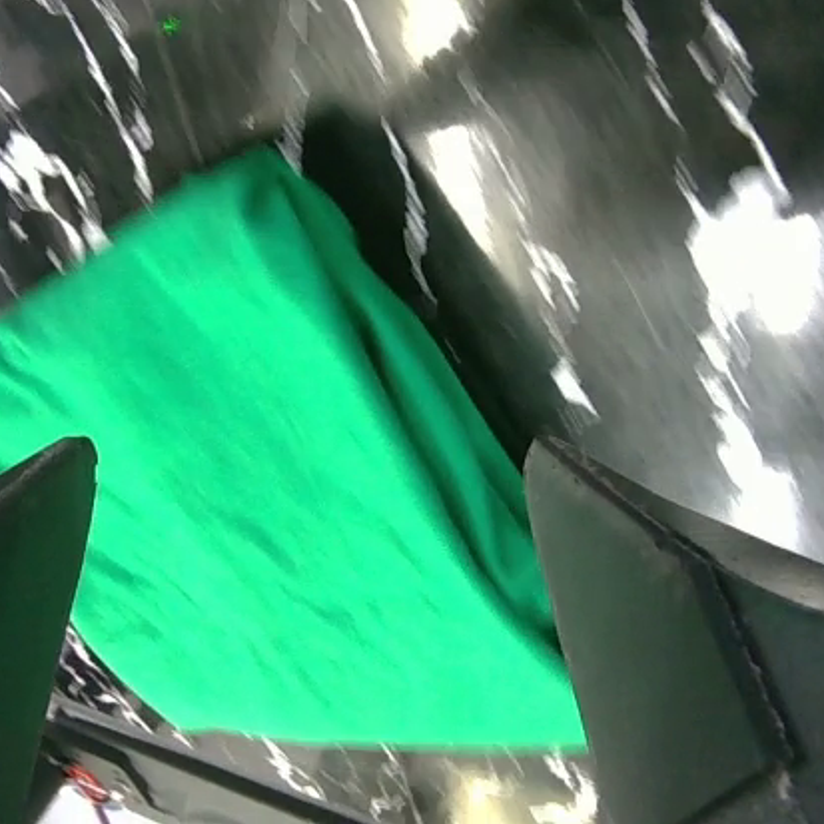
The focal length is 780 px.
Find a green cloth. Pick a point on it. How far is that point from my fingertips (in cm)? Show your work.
Where the fingertips would meet: at (307, 457), depth ≈ 14.9 cm
Green cloth: at (312, 571), depth ≈ 24.0 cm
Ahead = object depth - fingertip depth = 24.0 - 14.9 = 9.1 cm
Right of the fingertips ≈ 0.0 cm
Down from the fingertips ≈ 4.7 cm
Straight-line distance = sqrt(ahead^2 + right^2 + down^2) = sqrt(9.1^2 + 0.0^2 + 4.7^2) = 10.2 cm
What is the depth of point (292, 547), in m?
0.238
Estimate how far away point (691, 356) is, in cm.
17.9
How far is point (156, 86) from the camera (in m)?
0.199
